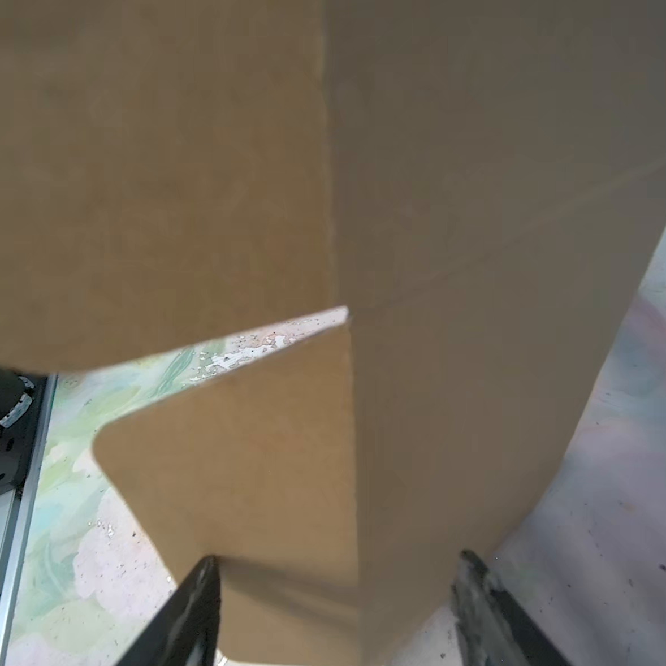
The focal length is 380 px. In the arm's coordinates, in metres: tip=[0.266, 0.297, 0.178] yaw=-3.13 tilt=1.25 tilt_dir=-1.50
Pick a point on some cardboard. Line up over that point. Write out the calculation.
Cardboard: at (180, 173)
Where the gripper would land: (338, 586)
Gap right in the image ≈ -0.002 m
Gap up in the image ≈ 0.017 m
Image right, in the arm's axes = (cos(yaw), sin(yaw)) = (cos(-3.13), sin(-3.13)) = (-1.000, -0.012)
Image up, in the arm's axes = (-sin(yaw), cos(yaw)) = (0.012, -1.000)
Move = gap right · image right + gap up · image up = -0.002 · (-1.000, -0.012) + 0.017 · (0.012, -1.000) = (0.002, -0.017) m
New position = tip + move = (0.266, 0.297) + (0.002, -0.017) = (0.268, 0.280) m
Distance to move = √(0.002² + (-0.017)²) = 0.017 m
Lined up before moving (within 0.02 m)? 0.017 < 0.02, so yes
